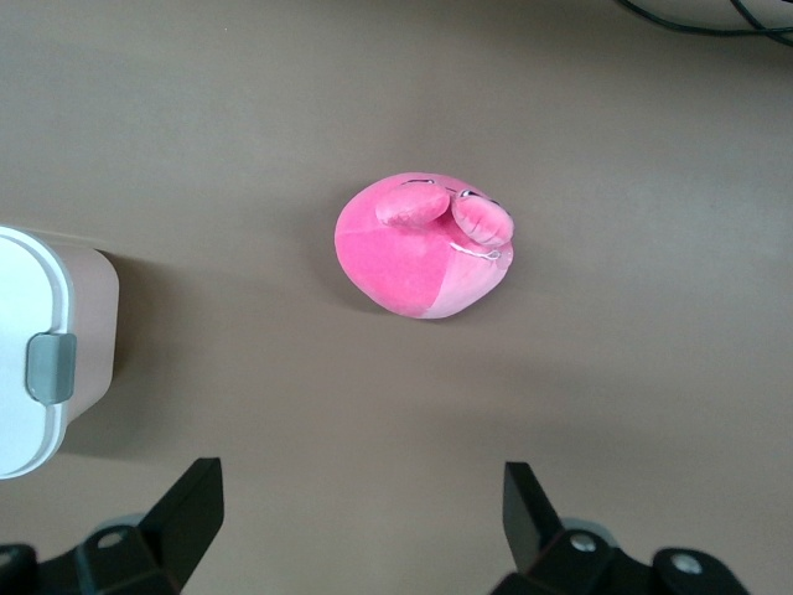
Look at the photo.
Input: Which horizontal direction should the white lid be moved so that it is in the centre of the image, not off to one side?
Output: right
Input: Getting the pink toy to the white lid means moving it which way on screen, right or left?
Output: left
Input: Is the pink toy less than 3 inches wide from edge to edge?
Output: no
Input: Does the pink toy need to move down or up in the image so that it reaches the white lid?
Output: down
